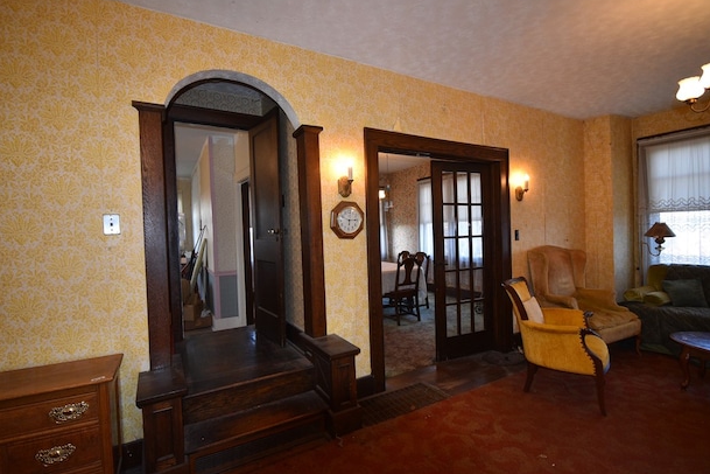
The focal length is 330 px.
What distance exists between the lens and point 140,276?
2.16m

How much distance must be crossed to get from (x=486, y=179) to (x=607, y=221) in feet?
6.59

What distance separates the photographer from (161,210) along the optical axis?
219cm

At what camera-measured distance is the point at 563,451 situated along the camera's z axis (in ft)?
7.22

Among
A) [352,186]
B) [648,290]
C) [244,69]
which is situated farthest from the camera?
[648,290]

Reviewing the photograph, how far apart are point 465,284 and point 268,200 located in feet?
7.91

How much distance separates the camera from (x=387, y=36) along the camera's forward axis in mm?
2569

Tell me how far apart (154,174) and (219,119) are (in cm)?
141

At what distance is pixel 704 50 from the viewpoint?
2918mm

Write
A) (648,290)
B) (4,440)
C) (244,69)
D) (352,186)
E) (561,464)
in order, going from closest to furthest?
(4,440) → (561,464) → (244,69) → (352,186) → (648,290)

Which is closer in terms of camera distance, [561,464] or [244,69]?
[561,464]

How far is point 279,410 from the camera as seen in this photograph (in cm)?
236

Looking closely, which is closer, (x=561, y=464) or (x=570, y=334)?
(x=561, y=464)

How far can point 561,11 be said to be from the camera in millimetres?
2319

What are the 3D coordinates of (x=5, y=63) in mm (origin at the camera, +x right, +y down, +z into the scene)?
(-1983, -981, 1861)

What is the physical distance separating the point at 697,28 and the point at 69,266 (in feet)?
15.5

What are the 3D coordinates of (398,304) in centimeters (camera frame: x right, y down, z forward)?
(68, 106, 530)

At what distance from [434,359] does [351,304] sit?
4.97 ft

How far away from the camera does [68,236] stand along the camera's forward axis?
1.98 metres

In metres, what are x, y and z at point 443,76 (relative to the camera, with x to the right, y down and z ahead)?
(0.86, -1.56, 3.27)

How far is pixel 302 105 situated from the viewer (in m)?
2.73

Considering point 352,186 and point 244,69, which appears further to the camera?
point 352,186

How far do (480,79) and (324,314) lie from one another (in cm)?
275
